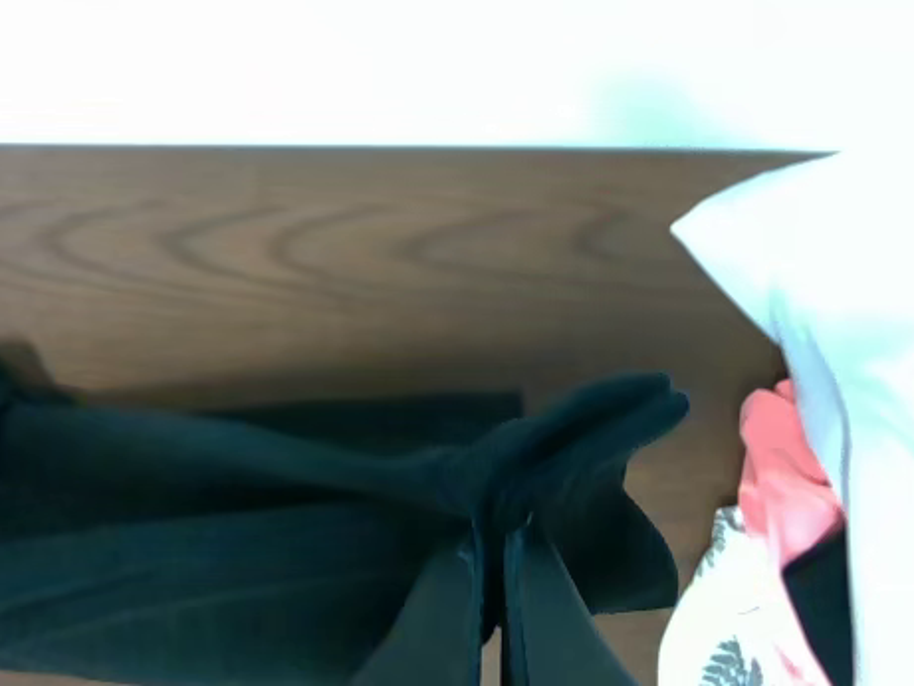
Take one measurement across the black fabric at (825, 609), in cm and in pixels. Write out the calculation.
True span ~ 2.6 cm
Opposite edges: (796, 612), (849, 608)
Apparent span = sqrt((849 - 796)**2 + (612 - 608)**2) = 53 px
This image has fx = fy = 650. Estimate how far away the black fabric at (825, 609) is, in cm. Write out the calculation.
Distance from the camera = focal length * true span / apparent span = 650 * 2.6 / 53 = 31.9 cm
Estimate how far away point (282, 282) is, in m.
0.50
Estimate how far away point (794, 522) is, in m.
0.35
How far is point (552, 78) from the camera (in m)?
0.47
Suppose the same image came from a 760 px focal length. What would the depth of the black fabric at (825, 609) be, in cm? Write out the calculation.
Distance from the camera = focal length * true span / apparent span = 760 * 2.6 / 53 = 37.3 cm
